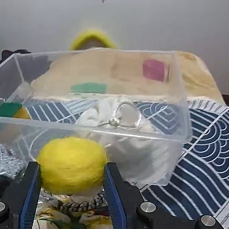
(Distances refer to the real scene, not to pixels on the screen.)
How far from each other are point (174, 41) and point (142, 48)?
26.9 cm

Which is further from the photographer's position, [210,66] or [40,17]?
[210,66]

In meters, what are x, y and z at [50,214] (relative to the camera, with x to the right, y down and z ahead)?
(-0.047, 0.078, 0.140)

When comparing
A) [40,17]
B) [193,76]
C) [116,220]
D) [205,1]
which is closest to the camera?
[116,220]

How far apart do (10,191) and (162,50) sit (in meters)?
1.594

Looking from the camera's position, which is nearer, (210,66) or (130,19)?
(130,19)

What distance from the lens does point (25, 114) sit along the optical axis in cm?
26.1

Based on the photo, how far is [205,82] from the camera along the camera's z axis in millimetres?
728

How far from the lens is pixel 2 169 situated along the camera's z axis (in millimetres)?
157

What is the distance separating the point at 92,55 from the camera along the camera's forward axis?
28.3 centimetres

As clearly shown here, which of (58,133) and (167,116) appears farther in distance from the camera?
(167,116)

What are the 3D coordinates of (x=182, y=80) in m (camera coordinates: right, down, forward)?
(0.072, -0.034, 0.203)

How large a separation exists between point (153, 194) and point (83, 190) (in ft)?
0.335

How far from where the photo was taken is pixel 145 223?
0.072m

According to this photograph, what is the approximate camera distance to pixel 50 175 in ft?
0.343

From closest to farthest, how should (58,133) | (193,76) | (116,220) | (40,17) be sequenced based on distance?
(116,220), (58,133), (193,76), (40,17)

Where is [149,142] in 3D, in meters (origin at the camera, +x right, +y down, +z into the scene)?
(0.027, 0.021, 0.154)

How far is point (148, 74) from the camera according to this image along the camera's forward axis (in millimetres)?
286

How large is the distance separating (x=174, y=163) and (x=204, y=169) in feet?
0.177

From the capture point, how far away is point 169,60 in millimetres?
265

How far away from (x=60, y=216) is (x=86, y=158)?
67mm

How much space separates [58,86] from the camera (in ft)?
1.062

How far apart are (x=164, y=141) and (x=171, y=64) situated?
145mm
